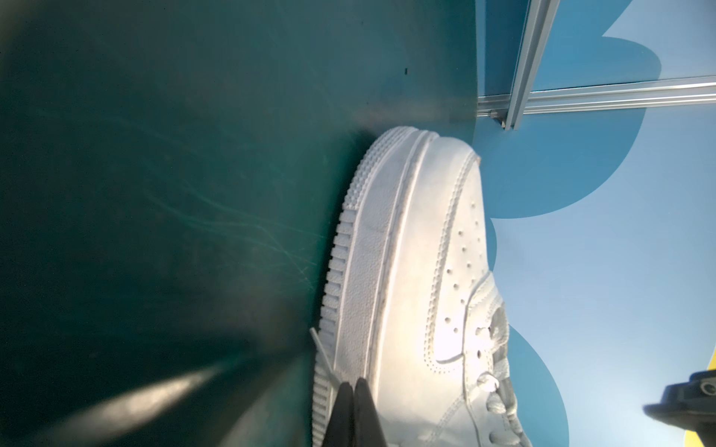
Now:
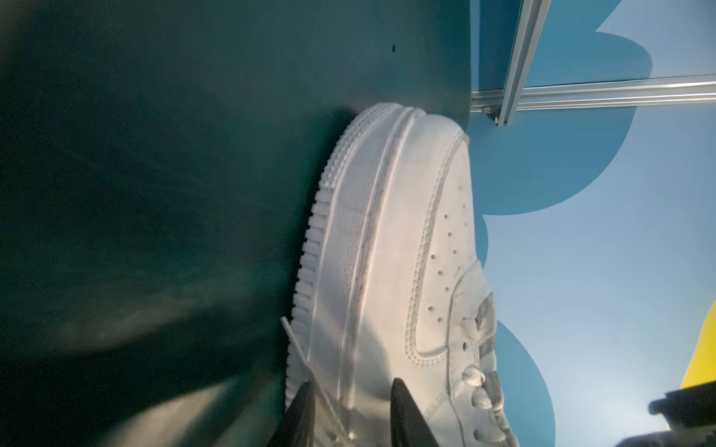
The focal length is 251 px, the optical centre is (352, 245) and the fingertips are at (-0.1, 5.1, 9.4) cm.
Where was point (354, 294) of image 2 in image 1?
[377, 307]
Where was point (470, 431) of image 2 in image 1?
[485, 435]
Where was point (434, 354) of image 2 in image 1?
[451, 362]
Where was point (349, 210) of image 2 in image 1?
[371, 230]
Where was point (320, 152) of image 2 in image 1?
[342, 174]
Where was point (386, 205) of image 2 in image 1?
[405, 224]
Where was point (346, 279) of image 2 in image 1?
[369, 294]
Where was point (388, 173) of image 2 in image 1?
[406, 195]
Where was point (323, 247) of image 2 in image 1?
[348, 265]
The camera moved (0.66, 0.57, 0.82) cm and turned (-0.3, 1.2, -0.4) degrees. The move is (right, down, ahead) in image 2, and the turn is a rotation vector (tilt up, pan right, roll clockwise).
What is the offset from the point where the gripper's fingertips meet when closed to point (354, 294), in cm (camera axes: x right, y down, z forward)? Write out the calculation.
Match in image 1: (377, 307)
Lens distortion: small
With the camera's turn undone = (377, 307) rotated by (0.3, -1.2, 0.4) degrees = (371, 306)
Shift in x = 371 - 354 = 17 px
Pixels from centre = 371 - 352 = 19 px
Depth = (focal length × move right - pixels from centre × move ahead) / shift = (251 × 0.66 - 19 × 0.82) / 17 = (165.66 - 15.58) / 17 = 150.08 / 17 = 8.8 cm
Right of the camera = (x - centre x) × depth / focal length = (354 - 352) × 8.8 / 251 = 0.1 cm
Down from the camera = (y - centre y) × depth / focal length = (294 - 245) × 8.8 / 251 = 1.7 cm
Offset = (right, down, depth) - fingertips = (0.1, 1.7, 8.8) - (-0.1, 5.1, 9.4) = (0.2, -3.4, -0.6) cm
Between the fingers? no
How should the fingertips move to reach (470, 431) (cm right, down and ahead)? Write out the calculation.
Match in image 1: (485, 435)
Lens distortion: small
With the camera's turn undone = (485, 435) rotated by (0.3, -1.2, 0.4) degrees = (477, 432)
Shift in x = 477 - 470 = 7 px, too small to triangulate
Depth by eye ≈ 11.1 cm
Right of the camera ≈ 5.3 cm
Down from the camera ≈ 7.7 cm
Offset = (right, down, depth) - fingertips = (5.3, 7.7, 11.1) - (-0.1, 5.1, 9.4) = (5.4, 2.6, 1.7) cm
Between the fingers? no
